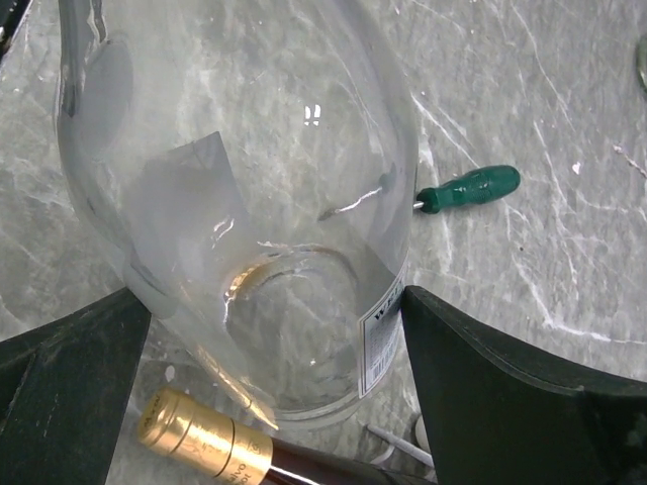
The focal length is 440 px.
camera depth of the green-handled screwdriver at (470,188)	33.0 cm
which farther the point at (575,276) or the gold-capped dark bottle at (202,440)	the point at (575,276)
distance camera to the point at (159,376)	23.8 cm
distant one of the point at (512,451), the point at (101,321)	the point at (101,321)
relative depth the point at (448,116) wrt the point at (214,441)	14.2 cm
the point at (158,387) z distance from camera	23.8 cm
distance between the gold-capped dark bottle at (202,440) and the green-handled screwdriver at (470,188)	24.6 cm
